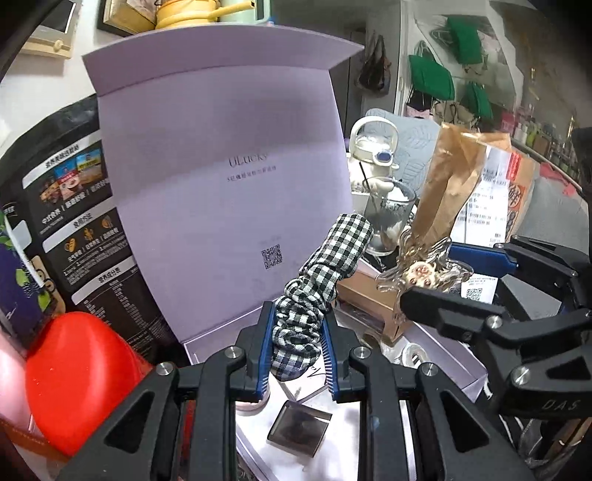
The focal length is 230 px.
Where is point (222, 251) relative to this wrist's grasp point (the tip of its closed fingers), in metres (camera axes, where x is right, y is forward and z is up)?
(-0.059, 0.048, 0.034)

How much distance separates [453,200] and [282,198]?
0.199 m

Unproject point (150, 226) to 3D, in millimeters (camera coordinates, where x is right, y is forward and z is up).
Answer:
(-105, 142, 17)

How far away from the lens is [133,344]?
15.8cm

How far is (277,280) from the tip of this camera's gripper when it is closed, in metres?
0.088

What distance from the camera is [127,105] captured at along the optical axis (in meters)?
0.105

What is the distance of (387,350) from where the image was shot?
0.201 m

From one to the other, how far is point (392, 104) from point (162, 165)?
6.706 ft

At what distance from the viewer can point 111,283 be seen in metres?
0.137

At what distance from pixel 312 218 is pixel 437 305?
0.506 feet

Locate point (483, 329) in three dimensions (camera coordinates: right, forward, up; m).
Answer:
(0.075, 0.063, -0.032)

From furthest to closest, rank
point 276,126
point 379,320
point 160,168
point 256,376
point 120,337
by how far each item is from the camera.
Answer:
1. point 379,320
2. point 276,126
3. point 160,168
4. point 120,337
5. point 256,376

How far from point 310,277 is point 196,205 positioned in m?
0.105

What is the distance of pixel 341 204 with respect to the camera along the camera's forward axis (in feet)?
0.781

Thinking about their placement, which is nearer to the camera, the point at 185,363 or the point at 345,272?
the point at 345,272

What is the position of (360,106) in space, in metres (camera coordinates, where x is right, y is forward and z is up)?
(0.791, 2.270, 1.746)

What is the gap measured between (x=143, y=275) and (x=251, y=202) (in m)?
0.106

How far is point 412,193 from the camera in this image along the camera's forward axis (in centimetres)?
31.4

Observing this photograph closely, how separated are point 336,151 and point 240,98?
0.365 feet

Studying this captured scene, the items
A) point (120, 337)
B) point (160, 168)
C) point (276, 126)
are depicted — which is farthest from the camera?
point (276, 126)

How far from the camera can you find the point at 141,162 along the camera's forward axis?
12.6 centimetres

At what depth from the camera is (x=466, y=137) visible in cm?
18.2

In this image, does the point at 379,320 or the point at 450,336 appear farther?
the point at 379,320

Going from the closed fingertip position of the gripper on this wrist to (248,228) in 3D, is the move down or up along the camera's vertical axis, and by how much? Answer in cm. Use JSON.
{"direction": "up", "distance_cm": 5.3}

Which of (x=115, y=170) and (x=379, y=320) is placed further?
(x=379, y=320)

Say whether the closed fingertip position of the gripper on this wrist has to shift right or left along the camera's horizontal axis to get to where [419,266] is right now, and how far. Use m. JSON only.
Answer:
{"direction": "right", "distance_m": 0.065}

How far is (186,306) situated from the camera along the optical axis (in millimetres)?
171
